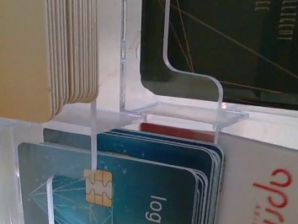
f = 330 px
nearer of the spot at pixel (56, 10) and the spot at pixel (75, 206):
The spot at pixel (56, 10)
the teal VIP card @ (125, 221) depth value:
9.0 cm
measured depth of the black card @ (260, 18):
8.8 cm
